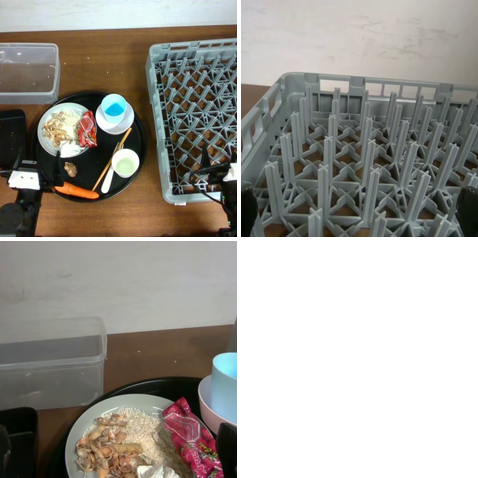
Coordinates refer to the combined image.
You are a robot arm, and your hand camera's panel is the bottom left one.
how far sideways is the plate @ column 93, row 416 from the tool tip It's 3.1 cm left.
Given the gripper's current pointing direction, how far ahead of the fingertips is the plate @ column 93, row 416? It's 17.8 cm.
